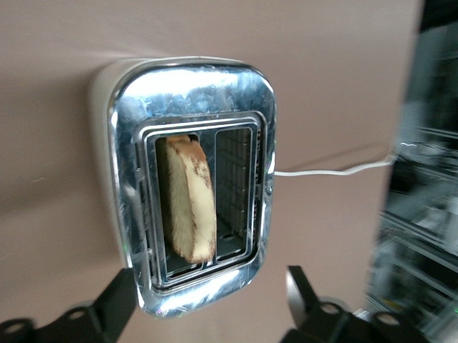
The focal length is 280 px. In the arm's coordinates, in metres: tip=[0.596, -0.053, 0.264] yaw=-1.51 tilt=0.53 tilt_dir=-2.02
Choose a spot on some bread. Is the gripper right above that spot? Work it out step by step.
Bread: pixel (187, 201)
Going straight down, the gripper lands at: (174, 217)
Error right in the picture ≈ 0.007 m
Error up in the picture ≈ 0.022 m
Picture right, in the arm's axes = (cos(yaw), sin(yaw)) = (cos(-1.51), sin(-1.51)) = (0.061, -0.998)
Picture up, in the arm's axes = (-sin(yaw), cos(yaw)) = (0.998, 0.061)
Move = error right × picture right + error up × picture up = 0.007 × (0.061, -0.998) + 0.022 × (0.998, 0.061) = (0.022, -0.006) m
Goal = tip + move = (0.596, -0.053) + (0.022, -0.006) = (0.618, -0.059) m
Length of the move = √(0.022² + (-0.006)²) = 0.023 m
Lined up (within 0.02 m)? 0.023 ≥ 0.02, so no
